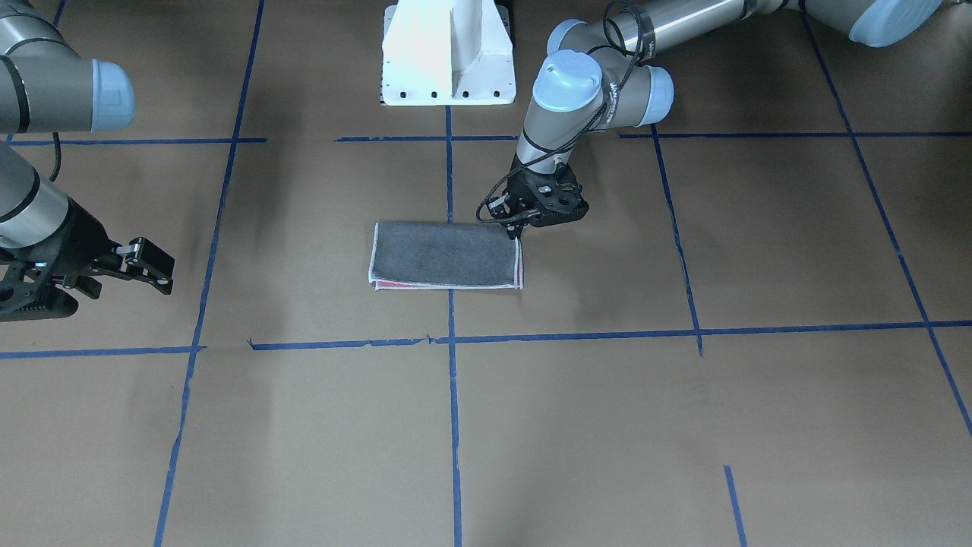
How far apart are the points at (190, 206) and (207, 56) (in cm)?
35.4
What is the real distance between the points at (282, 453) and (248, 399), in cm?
10.0
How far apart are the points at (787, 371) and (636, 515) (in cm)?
34.2
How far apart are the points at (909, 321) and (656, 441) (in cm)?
49.8
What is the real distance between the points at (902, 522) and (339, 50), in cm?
125.4
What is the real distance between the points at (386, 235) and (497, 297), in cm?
21.7
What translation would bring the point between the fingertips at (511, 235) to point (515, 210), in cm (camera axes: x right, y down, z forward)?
0.2, -3.2, -7.8
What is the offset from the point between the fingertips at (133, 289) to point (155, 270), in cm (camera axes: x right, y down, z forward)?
6.8, -2.3, -6.2
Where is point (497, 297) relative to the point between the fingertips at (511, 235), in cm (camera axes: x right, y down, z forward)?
-2.4, 10.6, -3.7
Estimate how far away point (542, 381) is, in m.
0.813
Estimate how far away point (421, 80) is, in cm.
102.8
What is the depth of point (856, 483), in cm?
77.2
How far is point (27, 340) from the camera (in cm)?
80.5
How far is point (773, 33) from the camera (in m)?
1.148
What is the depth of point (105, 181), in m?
0.927
